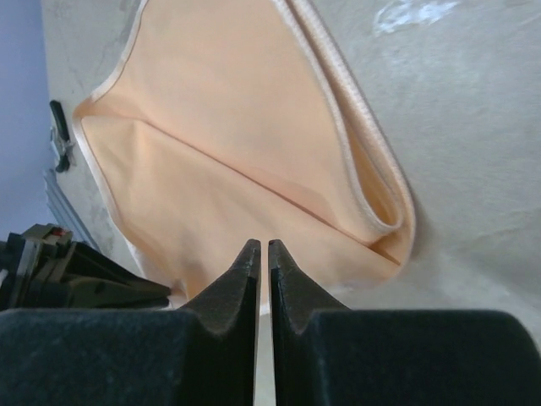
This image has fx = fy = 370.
Measure the straight-line distance from pixel (219, 75) to pixel (533, 235). Answer in mm. A rough figure will do. Tell me briefly.
Answer:
Approximately 195 millimetres.
What's the depth to pixel (119, 180) in mm? A rough figure will do. Tell me briefly.
Answer:
362 millimetres.
So how far away from us is pixel (15, 220) in this picture in mm? A rough figure will do. Tell me briefly.
Answer:
It's 673 millimetres away.
